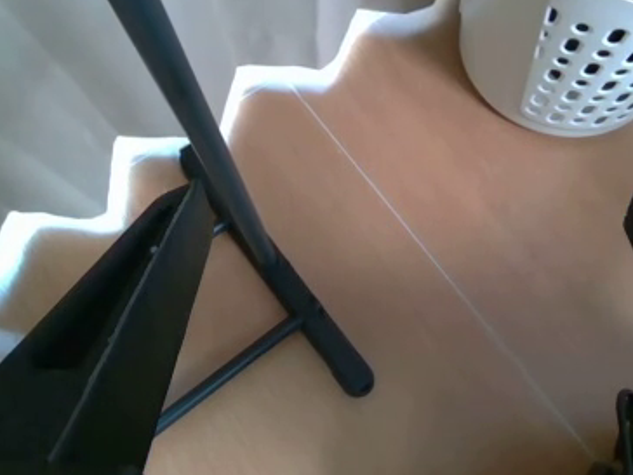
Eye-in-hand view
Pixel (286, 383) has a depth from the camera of 0.736 m.
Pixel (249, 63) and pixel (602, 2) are 0.493 m apart.
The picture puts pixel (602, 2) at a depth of 0.504 m.
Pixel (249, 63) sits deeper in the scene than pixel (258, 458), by 0.123 m.
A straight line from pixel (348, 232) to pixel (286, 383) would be 0.218 m long.
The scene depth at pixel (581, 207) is 0.785 m.
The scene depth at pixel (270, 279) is 0.753 m.
